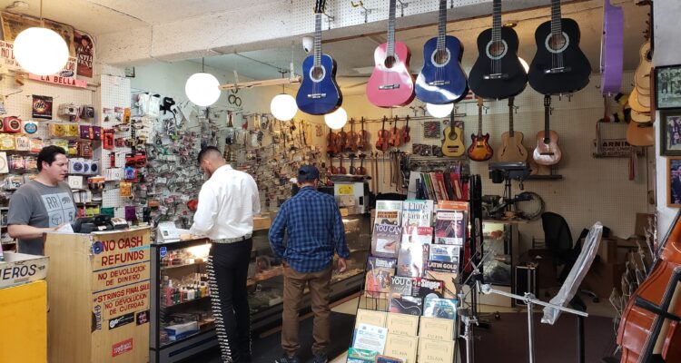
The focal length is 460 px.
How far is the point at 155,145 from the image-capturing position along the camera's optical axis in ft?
18.0

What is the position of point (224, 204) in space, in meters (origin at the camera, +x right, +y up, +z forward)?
(-0.92, -0.18, 3.70)

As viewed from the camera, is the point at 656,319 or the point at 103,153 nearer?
the point at 656,319

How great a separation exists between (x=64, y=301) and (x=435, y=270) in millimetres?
2513

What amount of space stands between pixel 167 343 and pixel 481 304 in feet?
12.8

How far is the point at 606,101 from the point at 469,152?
204 centimetres

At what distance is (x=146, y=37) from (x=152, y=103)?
86 centimetres

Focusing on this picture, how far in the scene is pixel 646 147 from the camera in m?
6.54

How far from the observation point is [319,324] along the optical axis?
3820 mm

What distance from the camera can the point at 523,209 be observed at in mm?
7316

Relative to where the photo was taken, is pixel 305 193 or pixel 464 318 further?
pixel 305 193

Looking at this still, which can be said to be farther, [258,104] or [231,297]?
[258,104]

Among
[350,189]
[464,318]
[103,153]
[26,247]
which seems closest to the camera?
[464,318]

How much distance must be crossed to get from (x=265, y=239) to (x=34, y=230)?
2056 millimetres

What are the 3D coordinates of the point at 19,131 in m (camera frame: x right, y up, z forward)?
(-2.92, 0.46, 4.21)

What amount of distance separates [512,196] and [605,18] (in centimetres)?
506

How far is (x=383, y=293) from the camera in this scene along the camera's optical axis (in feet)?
10.2

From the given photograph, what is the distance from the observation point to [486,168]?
761cm

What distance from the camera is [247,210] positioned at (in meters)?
3.83

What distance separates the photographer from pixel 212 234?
369 cm

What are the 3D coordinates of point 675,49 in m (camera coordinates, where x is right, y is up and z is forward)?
(1.90, 0.75, 2.64)

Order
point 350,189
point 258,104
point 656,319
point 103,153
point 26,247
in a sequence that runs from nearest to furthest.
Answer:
1. point 656,319
2. point 26,247
3. point 103,153
4. point 350,189
5. point 258,104

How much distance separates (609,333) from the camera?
4793mm
